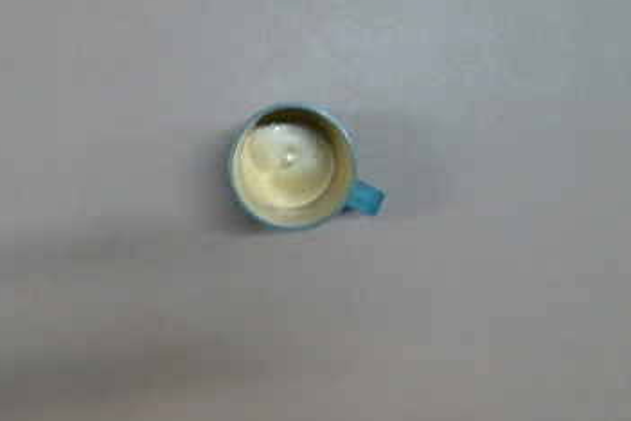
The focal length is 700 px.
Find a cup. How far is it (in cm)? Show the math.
Location: (293, 180)
Opposite edges: (231, 179), (354, 153)
Size in the image = sqrt((354 - 231)^2 + (179 - 153)^2) = 126 px
Real size: about 9.1 cm
Depth = focal length * real size / size in the image = 700 * 9.1 / 126 = 50.6 cm
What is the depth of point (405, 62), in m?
0.518
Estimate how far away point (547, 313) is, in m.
0.558
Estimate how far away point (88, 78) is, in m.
0.527
